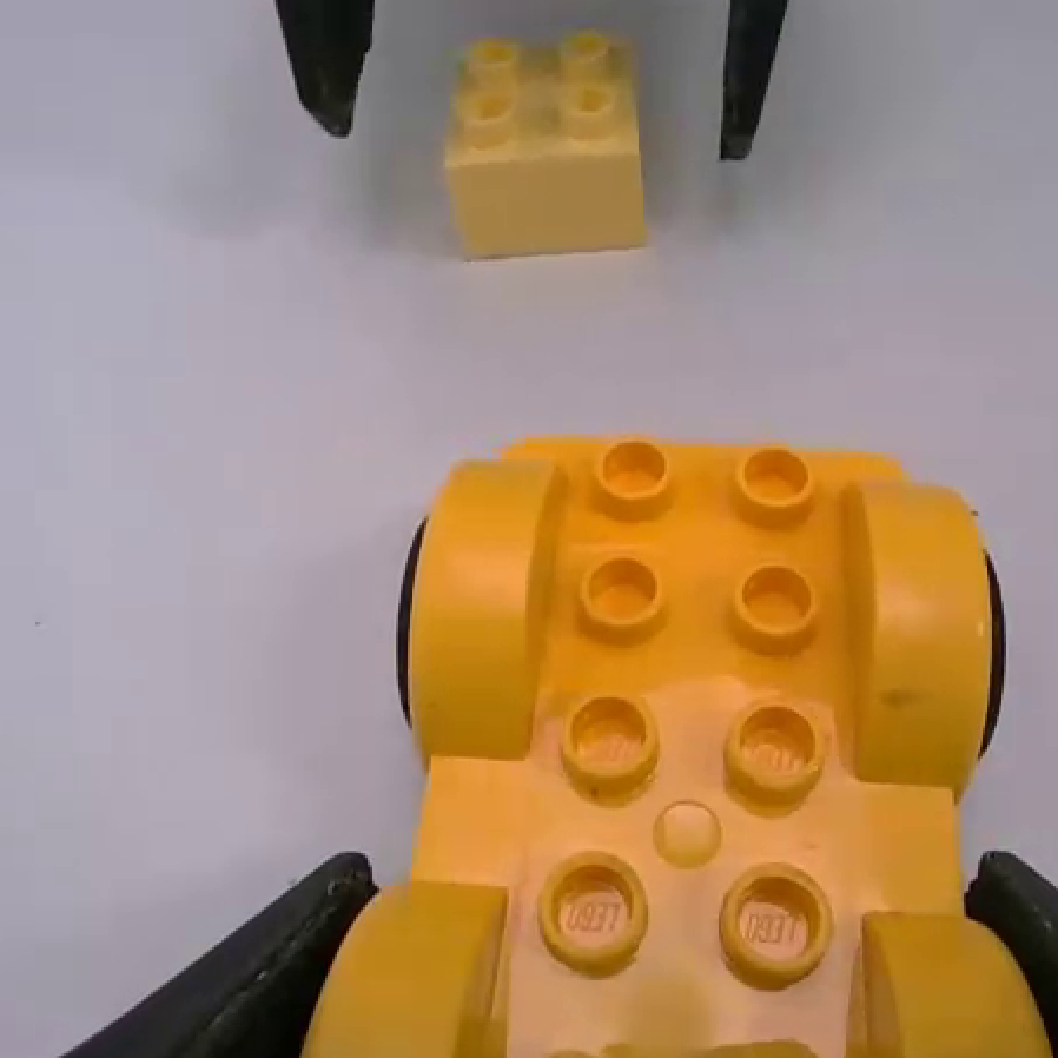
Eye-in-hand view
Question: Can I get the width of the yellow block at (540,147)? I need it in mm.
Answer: 32mm

